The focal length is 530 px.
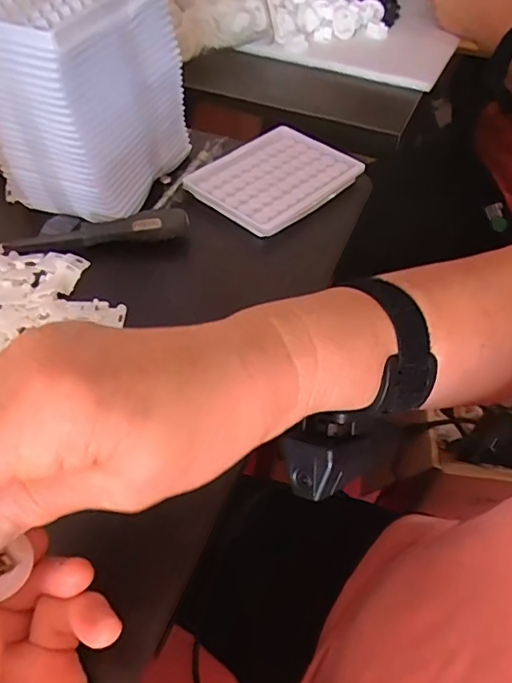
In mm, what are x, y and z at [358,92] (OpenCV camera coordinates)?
(120, -292, 622)

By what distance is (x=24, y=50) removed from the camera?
1.056 ft

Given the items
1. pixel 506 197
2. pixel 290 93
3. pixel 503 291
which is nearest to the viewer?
pixel 503 291

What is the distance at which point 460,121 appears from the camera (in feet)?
2.25

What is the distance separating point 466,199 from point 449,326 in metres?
0.51

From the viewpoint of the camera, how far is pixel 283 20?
60.6 cm

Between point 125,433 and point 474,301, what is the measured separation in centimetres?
19.3

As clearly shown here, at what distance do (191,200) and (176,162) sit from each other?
49 mm

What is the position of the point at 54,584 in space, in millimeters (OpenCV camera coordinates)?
(-78, 94, 205)

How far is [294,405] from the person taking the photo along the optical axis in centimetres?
20.2

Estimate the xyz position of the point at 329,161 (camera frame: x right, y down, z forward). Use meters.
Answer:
(0.064, -0.158, 0.463)

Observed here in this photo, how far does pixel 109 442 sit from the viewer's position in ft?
0.51

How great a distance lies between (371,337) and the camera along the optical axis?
0.22 m

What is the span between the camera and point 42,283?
368 millimetres

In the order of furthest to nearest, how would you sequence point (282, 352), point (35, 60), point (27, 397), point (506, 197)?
point (506, 197) → point (35, 60) → point (282, 352) → point (27, 397)

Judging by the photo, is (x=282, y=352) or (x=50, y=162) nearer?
(x=282, y=352)

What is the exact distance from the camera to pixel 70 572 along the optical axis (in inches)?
8.06

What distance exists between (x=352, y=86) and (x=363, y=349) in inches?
19.66

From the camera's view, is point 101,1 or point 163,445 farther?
point 101,1

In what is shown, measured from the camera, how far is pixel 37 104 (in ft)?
1.13

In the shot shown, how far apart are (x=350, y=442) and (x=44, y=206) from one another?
0.31 m

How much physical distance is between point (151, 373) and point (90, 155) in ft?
0.81
